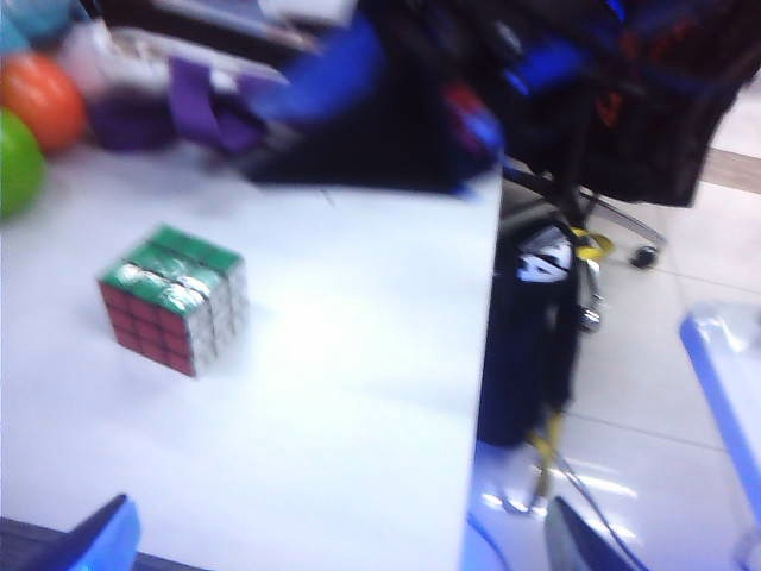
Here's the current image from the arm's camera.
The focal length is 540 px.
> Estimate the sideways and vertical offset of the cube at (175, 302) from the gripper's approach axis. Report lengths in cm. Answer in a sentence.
In the gripper frame, pointing the fingers straight at the cube at (175, 302) calls for a shift of 10.9 cm to the left and 7.0 cm down.
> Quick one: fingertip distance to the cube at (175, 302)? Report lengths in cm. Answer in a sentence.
The cube at (175, 302) sits 22.7 cm from the gripper's fingertips.
